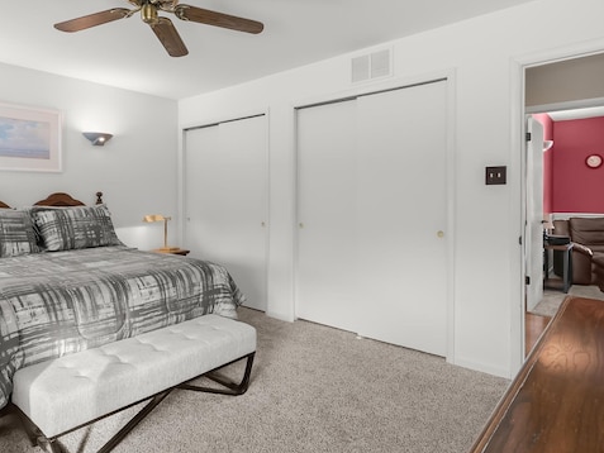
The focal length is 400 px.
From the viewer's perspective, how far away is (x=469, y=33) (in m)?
2.77

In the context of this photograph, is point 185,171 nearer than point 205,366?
No

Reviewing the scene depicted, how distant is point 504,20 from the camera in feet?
8.61

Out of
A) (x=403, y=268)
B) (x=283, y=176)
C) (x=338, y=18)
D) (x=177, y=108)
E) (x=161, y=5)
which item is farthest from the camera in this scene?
(x=177, y=108)

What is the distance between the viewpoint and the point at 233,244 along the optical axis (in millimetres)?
4497

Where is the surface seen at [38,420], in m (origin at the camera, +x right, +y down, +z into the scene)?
(-1.08, 0.79, 1.65)

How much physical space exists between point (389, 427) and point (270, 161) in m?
2.58

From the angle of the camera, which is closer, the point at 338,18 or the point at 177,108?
the point at 338,18

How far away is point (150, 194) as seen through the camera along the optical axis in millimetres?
4699

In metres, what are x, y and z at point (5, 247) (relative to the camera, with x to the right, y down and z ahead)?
(-2.28, 0.16, 3.01)

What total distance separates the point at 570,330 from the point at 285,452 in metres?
1.31

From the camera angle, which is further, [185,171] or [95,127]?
[185,171]

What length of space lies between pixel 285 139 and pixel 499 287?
7.21ft

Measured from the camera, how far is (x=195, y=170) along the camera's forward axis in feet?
15.9

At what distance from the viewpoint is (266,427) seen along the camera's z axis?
7.02 ft

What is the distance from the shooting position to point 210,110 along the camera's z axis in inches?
178

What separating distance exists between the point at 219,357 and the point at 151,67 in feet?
9.08

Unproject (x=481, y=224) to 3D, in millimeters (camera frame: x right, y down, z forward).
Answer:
(1217, -21, 2816)

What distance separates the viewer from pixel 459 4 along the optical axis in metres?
2.53

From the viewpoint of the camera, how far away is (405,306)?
3239 millimetres

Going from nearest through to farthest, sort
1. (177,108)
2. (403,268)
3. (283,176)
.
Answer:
(403,268), (283,176), (177,108)

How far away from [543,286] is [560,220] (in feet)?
3.72

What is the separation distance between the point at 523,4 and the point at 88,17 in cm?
263
